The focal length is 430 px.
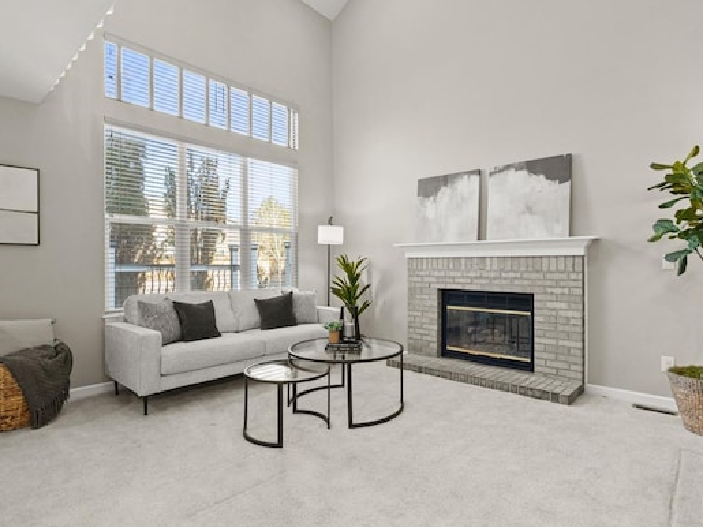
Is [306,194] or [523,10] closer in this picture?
[523,10]

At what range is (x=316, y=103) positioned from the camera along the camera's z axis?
574 centimetres

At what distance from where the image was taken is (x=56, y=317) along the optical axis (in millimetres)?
3635

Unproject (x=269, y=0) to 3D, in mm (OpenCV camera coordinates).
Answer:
(-965, -3121, 5213)

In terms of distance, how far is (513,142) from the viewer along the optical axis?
419 centimetres

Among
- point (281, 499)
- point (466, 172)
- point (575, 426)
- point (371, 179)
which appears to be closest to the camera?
point (281, 499)

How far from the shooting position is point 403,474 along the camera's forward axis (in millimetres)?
2272

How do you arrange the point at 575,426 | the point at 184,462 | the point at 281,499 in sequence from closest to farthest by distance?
the point at 281,499
the point at 184,462
the point at 575,426

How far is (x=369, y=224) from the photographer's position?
5451mm

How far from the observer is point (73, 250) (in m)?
3.73

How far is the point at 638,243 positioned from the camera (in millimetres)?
3435

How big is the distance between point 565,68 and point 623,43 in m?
0.46

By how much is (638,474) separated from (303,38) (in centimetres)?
563

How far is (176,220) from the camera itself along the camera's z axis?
438 centimetres

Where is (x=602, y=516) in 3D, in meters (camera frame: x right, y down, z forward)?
(1.12, 1.12, 1.88)

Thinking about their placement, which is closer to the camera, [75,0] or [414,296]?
[75,0]

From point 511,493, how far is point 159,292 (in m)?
3.48

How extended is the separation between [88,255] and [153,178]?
0.95 m

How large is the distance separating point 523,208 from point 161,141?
356 centimetres

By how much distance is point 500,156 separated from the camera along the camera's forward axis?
4286 mm

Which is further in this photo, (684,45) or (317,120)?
(317,120)

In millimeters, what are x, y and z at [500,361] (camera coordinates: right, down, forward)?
(1494, 976, 4284)

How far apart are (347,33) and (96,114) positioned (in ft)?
11.1
